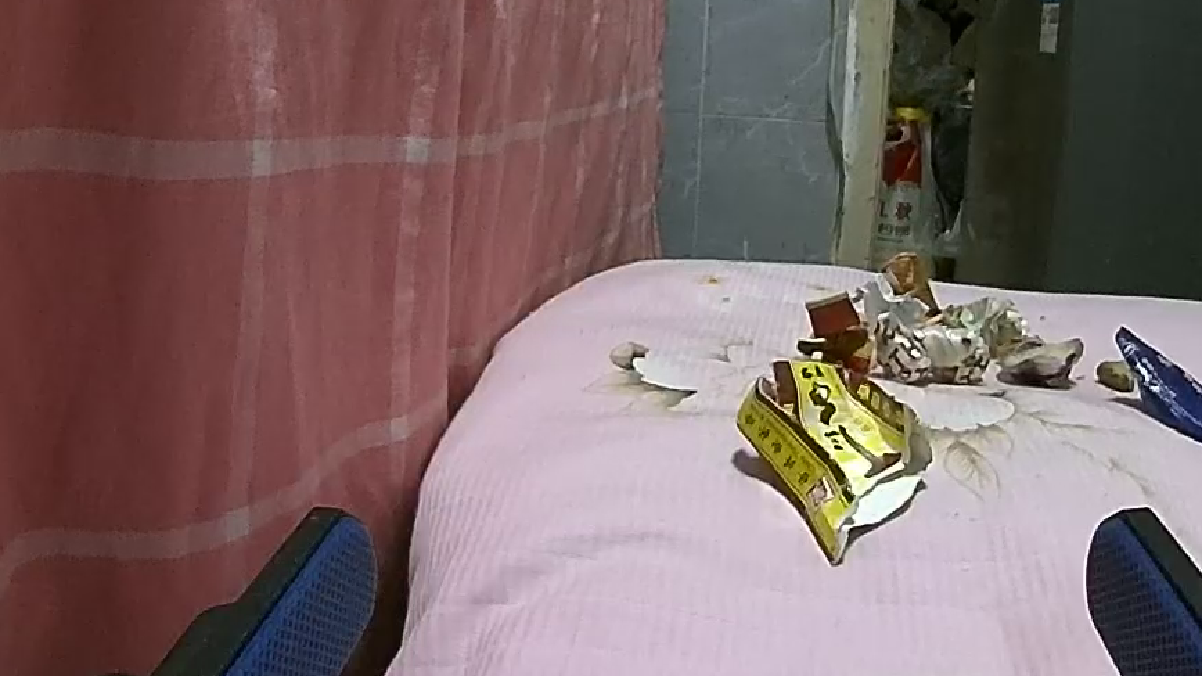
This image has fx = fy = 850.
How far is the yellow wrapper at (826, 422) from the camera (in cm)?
29.2
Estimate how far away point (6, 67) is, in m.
0.12
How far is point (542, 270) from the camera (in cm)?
52.7
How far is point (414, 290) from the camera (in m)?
0.31
